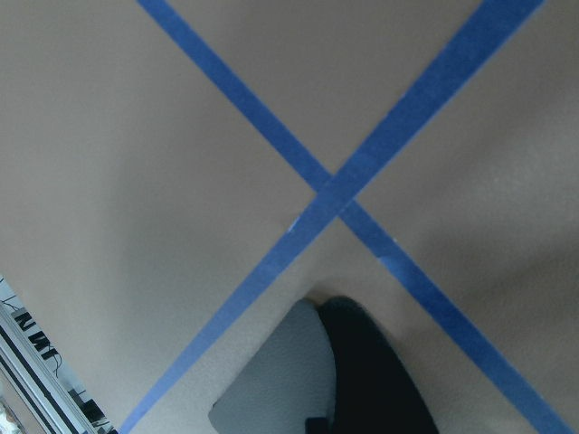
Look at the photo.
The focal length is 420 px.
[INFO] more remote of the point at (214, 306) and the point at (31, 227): the point at (31, 227)
